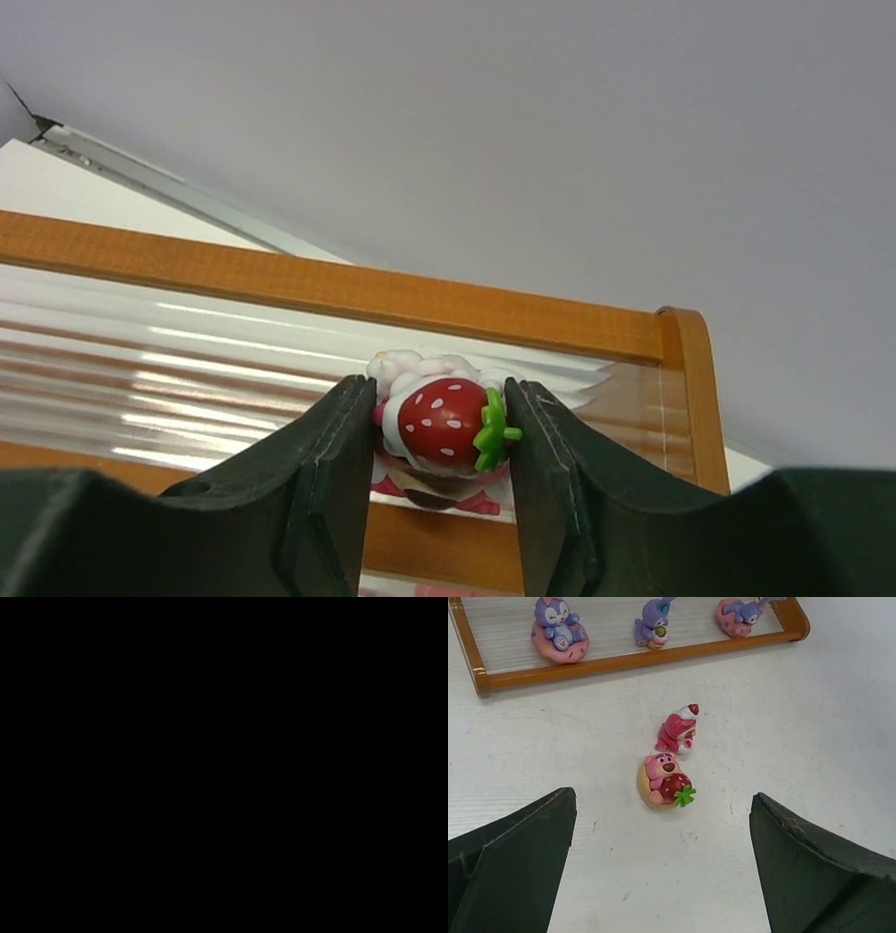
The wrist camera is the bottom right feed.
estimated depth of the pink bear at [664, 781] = 357 millimeters
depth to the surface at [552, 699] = 382 millimeters
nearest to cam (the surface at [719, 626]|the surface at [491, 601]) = the surface at [491, 601]
